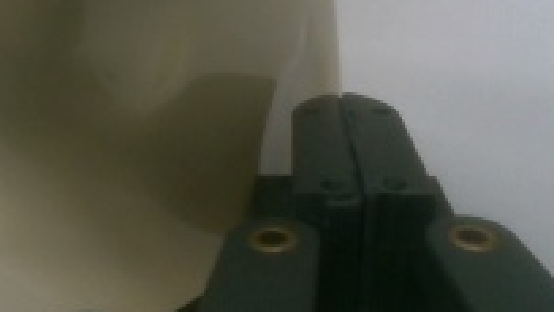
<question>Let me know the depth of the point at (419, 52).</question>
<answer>about 17.1 centimeters</answer>
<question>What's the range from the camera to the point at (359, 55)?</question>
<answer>about 17.4 centimeters</answer>
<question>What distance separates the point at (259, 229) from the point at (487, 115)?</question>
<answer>about 10.1 centimeters</answer>
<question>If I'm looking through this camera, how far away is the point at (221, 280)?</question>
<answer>about 6.5 centimeters</answer>
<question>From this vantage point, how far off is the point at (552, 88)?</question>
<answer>about 15.6 centimeters</answer>
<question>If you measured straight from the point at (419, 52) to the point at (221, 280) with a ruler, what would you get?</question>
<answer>about 12.4 centimeters</answer>
